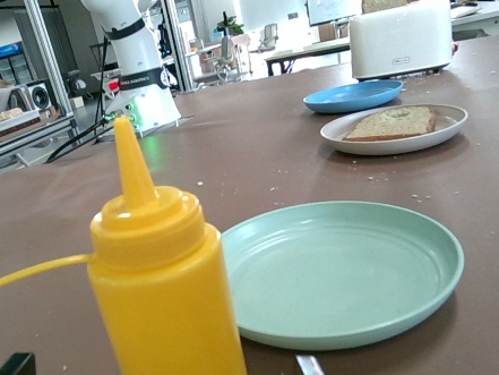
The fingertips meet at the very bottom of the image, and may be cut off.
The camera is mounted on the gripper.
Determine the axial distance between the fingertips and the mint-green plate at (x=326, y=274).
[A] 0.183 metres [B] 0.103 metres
[A]
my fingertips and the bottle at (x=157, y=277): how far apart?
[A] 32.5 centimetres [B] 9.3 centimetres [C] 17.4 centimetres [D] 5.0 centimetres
[D]
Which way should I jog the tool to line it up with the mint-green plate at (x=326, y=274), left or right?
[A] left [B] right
[B]
